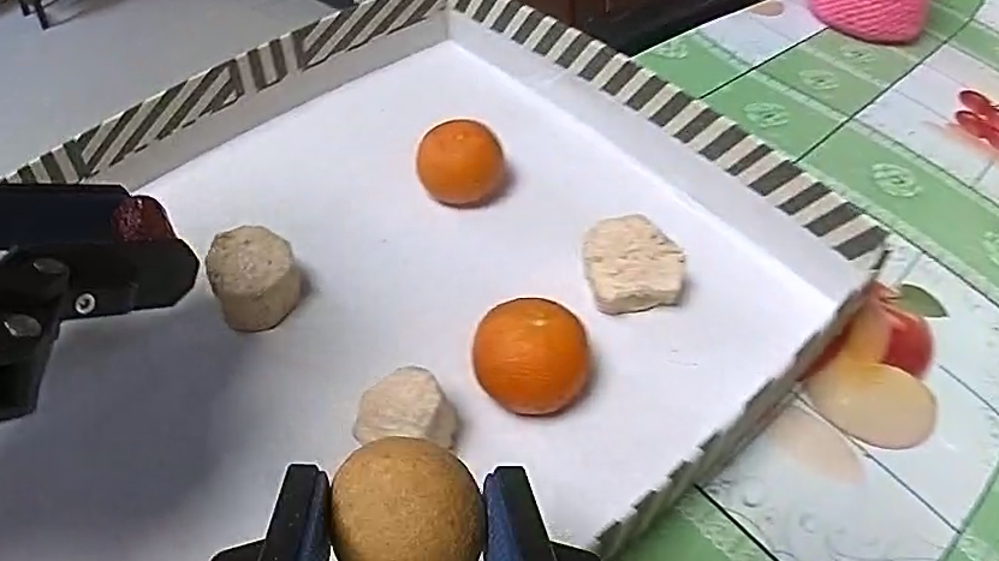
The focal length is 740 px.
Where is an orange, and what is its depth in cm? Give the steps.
Pixel: (531, 345)
Edges: (531, 297), (531, 415)
Apparent span = 415 − 297 = 118 px
Real span ≈ 3.1 cm
Distance = focal length × real span ÷ apparent span = 740 × 3.1 ÷ 118 = 19.4 cm
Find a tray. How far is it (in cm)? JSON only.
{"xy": [17, 547], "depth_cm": 18.9}
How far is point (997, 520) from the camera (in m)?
0.155
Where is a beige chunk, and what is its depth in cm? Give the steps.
Pixel: (250, 264)
Edges: (235, 228), (273, 325)
Apparent span = √((273 − 235)² + (325 − 228)²) = 104 px
Real span ≈ 3.4 cm
Distance = focal length × real span ÷ apparent span = 740 × 3.4 ÷ 104 = 24.2 cm
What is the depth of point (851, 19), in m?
0.335
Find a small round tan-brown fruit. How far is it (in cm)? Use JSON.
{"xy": [404, 502], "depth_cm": 10.5}
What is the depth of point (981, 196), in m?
0.243
